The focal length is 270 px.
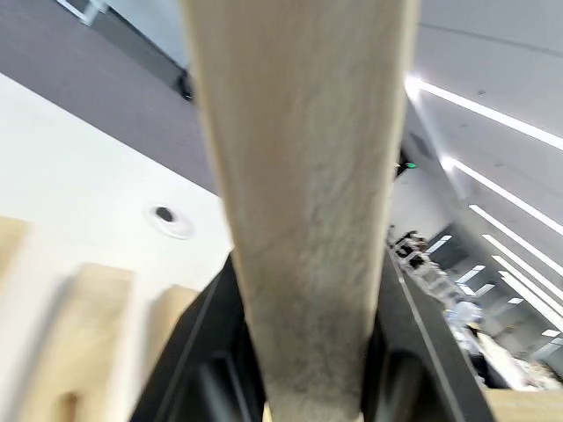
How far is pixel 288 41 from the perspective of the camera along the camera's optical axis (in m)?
0.036

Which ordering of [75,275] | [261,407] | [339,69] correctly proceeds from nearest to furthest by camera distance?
[339,69] < [261,407] < [75,275]

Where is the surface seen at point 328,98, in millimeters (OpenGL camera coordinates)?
(6, 18, -39)

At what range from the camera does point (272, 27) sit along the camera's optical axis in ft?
0.116

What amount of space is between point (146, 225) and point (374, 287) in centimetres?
37.3

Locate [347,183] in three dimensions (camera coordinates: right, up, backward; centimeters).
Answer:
(1.0, 0.7, -4.5)

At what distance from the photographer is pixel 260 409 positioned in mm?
61

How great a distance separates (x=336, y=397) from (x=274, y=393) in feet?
0.047

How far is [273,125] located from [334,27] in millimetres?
15

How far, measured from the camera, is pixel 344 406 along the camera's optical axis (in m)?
0.062

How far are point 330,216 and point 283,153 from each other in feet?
0.044

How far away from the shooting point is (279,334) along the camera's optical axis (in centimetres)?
5.5

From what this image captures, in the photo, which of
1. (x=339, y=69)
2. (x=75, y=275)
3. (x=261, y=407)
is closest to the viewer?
(x=339, y=69)

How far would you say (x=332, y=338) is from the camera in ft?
0.178

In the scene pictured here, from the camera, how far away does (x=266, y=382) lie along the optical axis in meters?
0.061

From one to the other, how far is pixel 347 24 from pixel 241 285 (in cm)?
4.6

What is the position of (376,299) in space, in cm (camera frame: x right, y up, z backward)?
(1.8, -1.5, -5.4)

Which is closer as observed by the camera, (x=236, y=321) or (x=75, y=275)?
(x=236, y=321)

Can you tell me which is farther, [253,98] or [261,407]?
[261,407]

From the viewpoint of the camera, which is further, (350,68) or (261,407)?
(261,407)

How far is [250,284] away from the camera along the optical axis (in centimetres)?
5.2

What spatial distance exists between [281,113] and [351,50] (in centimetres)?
1.3

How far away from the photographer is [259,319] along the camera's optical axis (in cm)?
5.4
